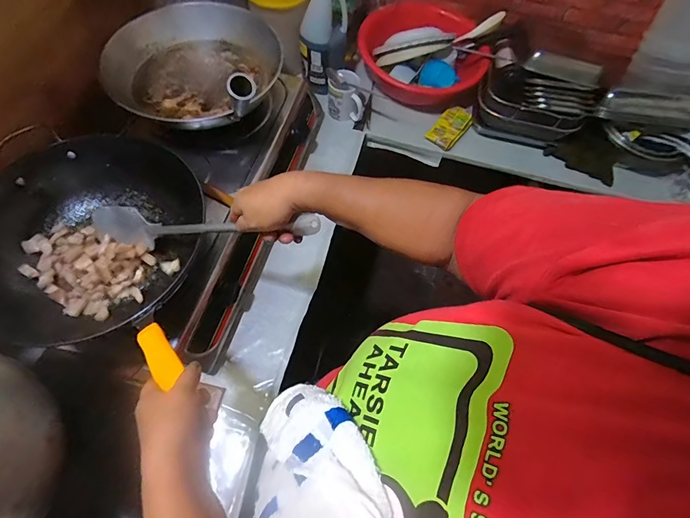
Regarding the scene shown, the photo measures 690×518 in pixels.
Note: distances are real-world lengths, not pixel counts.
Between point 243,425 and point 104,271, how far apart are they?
1.153 feet

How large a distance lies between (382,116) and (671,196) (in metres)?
0.790

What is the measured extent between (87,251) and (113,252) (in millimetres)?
48

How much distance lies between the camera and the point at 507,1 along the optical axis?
1.082m

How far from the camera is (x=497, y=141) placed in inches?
39.59

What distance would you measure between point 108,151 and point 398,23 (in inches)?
34.50

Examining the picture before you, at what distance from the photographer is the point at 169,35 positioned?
84.1 centimetres

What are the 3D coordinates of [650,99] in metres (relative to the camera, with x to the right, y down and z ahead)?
(0.757, -0.393, 0.913)

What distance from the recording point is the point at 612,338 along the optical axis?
0.175 metres

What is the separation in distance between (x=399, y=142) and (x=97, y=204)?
71.5 cm

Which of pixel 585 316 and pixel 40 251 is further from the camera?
pixel 40 251

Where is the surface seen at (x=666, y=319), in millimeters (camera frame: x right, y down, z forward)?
(144, 27, 165)

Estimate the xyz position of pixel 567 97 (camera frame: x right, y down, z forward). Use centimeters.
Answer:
(53.1, -38.6, 88.0)

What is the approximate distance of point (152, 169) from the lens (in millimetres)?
704

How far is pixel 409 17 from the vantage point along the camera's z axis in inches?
42.87

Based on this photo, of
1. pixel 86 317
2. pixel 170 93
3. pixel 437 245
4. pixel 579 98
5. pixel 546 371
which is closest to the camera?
pixel 546 371

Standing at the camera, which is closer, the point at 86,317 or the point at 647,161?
the point at 86,317

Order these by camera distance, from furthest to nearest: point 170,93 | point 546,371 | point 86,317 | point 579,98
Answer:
1. point 579,98
2. point 170,93
3. point 86,317
4. point 546,371

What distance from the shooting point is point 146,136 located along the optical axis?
70.3 cm

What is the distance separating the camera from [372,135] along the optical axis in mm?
1003

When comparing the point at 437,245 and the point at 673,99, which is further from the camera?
the point at 673,99

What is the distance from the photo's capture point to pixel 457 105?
0.995 meters

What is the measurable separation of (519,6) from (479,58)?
23.6cm
